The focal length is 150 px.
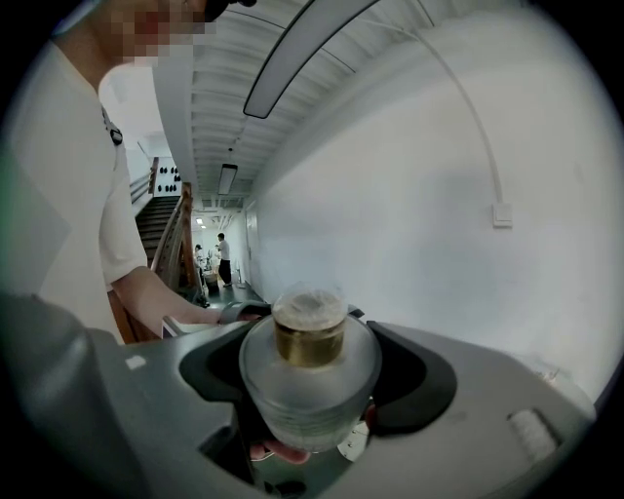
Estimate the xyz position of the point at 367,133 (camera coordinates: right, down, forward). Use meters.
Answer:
(0.365, -0.764, 0.790)

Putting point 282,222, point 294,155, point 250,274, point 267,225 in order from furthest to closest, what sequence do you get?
point 250,274 > point 267,225 > point 282,222 > point 294,155

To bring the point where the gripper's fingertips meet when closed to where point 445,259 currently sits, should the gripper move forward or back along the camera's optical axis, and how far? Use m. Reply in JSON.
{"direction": "forward", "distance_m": 0.439}

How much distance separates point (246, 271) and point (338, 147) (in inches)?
163.27

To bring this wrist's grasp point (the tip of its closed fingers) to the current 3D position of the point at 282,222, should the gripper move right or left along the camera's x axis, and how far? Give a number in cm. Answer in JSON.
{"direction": "left", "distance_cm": 37.9}

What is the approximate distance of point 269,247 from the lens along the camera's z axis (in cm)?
236.2

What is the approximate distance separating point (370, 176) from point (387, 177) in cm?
11.6

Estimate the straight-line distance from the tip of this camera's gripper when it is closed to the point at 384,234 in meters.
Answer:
0.832

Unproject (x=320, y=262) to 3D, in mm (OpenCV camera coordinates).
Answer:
(78, 125, 1322)

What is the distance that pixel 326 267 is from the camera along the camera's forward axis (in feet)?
4.127

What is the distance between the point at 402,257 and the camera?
729mm

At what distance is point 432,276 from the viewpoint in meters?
0.597

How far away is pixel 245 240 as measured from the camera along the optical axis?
3863 mm

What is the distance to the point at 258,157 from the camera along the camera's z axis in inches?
82.62

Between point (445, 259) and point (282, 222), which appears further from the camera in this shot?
point (282, 222)

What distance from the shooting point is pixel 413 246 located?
671mm

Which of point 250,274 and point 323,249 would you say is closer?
point 323,249

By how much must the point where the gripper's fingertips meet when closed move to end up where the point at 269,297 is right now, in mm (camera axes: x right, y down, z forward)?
(-785, 869, 2534)

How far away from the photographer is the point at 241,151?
6.060ft

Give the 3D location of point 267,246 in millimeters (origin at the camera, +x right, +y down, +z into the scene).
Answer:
(-752, -47, 2452)

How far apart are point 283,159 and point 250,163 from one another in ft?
2.864

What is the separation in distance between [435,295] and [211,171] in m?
3.398

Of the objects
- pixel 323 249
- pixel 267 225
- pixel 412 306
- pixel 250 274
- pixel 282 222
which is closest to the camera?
pixel 412 306

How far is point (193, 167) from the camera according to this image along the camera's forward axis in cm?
176.8

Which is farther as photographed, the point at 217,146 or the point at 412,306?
the point at 217,146

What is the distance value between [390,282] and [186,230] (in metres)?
2.945

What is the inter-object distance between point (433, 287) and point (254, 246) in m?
3.132
